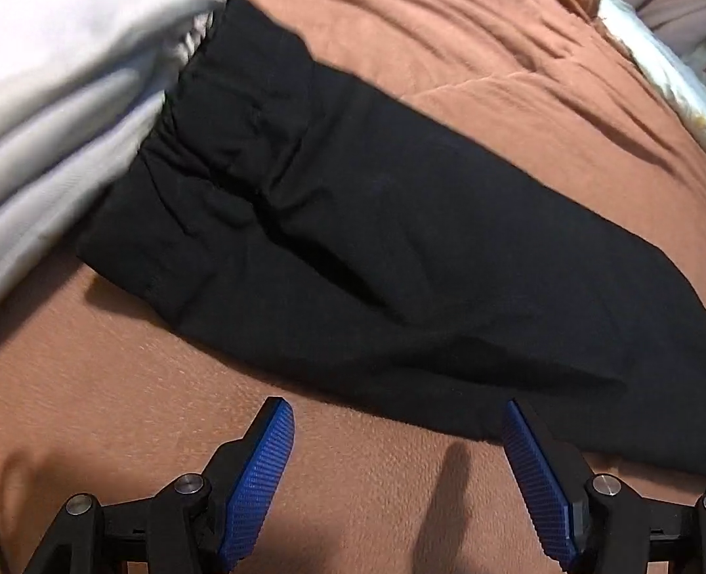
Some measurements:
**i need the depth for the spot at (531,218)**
16.9 cm.

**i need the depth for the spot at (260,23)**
11.6 cm.

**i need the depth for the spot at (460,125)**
20.4 cm.

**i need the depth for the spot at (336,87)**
14.0 cm.

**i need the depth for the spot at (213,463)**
8.0 cm.

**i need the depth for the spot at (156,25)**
8.7 cm.

